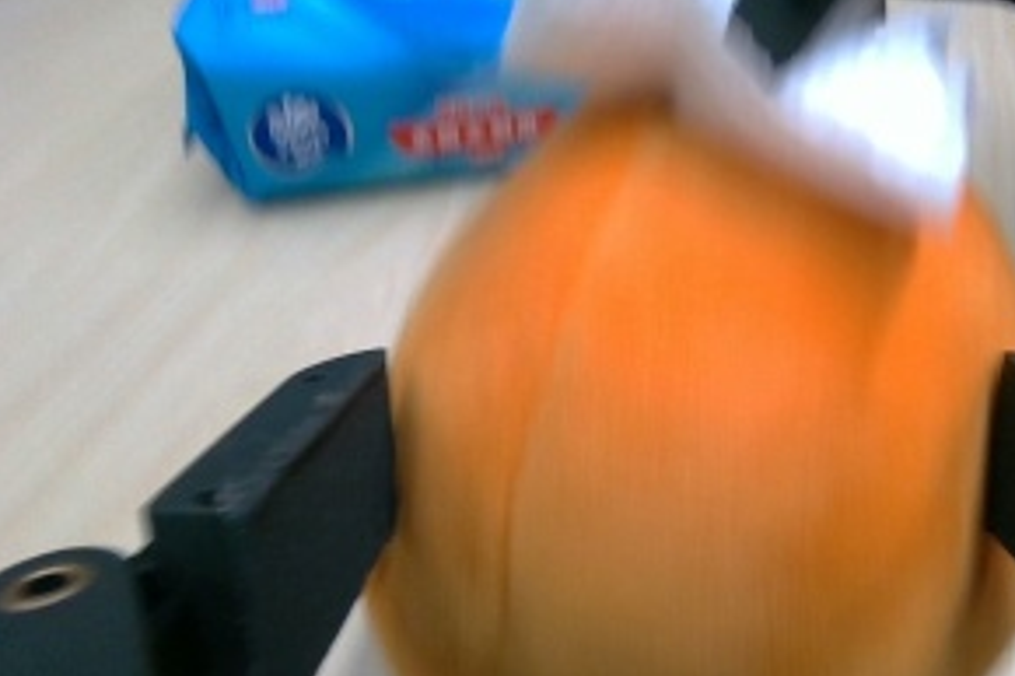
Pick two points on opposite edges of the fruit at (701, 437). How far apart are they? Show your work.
Actual span: about 7.1 cm
Opposite edges: (396, 425), (984, 450)
Apparent span = sqrt((984 - 396)^2 + (450 - 425)^2) = 589 px
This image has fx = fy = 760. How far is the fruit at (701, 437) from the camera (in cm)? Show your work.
Depth = focal length * actual span / apparent span = 760 * 7.1 / 589 = 9.2 cm
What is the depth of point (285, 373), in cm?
23.3
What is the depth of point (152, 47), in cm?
39.1
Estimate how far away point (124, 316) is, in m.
0.25
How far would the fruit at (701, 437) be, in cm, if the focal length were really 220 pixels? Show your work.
Depth = focal length * actual span / apparent span = 220 * 7.1 / 589 = 2.7 cm
